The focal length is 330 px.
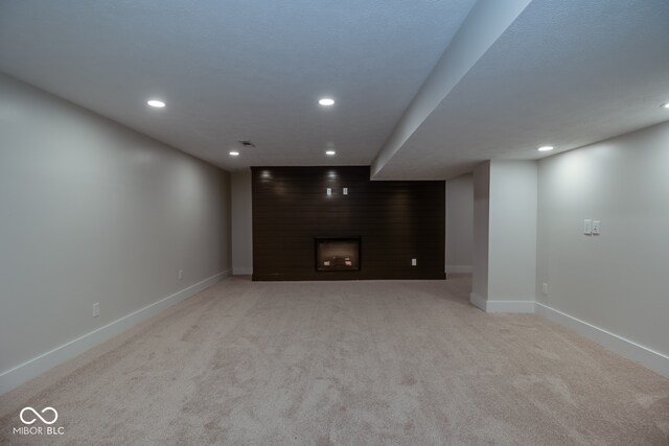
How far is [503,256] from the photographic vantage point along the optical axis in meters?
4.34

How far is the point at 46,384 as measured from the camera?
243cm

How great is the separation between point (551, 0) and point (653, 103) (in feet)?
5.60

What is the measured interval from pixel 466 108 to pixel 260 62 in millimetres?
1414

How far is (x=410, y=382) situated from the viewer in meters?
2.46

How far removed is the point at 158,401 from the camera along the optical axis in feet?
7.22

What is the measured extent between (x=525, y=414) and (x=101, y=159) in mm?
4209

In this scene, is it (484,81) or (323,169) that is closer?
(484,81)

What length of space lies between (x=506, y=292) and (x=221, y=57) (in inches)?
167

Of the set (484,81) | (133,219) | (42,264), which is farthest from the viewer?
(133,219)

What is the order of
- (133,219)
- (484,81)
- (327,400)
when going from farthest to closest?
(133,219) → (327,400) → (484,81)

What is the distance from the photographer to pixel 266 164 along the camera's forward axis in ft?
20.4

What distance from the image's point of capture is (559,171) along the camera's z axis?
3.86m

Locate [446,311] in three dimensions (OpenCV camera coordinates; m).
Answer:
(1.49, 1.18, 4.36)

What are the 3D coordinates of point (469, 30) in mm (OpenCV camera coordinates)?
(678, -964, 1645)

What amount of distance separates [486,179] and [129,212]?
4.49m

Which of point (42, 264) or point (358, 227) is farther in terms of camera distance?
point (358, 227)

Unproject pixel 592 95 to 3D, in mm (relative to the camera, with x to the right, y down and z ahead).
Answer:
(1590, -787, 2025)

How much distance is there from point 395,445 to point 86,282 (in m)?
3.07

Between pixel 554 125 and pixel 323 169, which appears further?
pixel 323 169

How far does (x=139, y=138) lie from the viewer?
3965 mm

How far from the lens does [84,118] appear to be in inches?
121

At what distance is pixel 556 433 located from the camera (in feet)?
6.12
